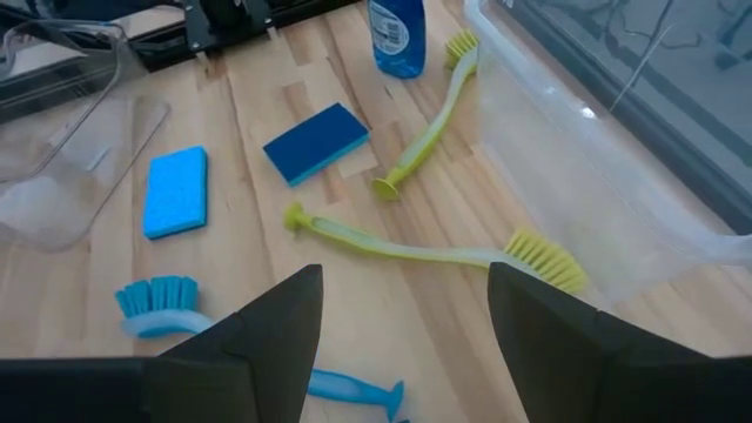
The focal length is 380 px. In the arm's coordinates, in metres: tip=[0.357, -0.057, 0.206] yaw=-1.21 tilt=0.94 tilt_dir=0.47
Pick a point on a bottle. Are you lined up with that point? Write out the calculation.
Bottle: pixel (388, 34)
Where the gripper would land if lowered vertically: (428, 392)
Error right in the image ≈ -0.015 m
Error up in the image ≈ 0.365 m
Image right, in the arm's axes = (cos(yaw), sin(yaw)) = (cos(-1.21), sin(-1.21)) = (0.353, -0.936)
Image up, in the arm's axes = (-sin(yaw), cos(yaw)) = (0.936, 0.353)
Move = error right × image right + error up × image up = -0.015 × (0.353, -0.936) + 0.365 × (0.936, 0.353) = (0.336, 0.143) m
Goal = tip + move = (0.357, -0.057) + (0.336, 0.143) = (0.693, 0.086) m
Length of the move = √(0.336² + 0.143²) = 0.365 m
Lined up (within 0.02 m)? 0.365 ≥ 0.02, so no
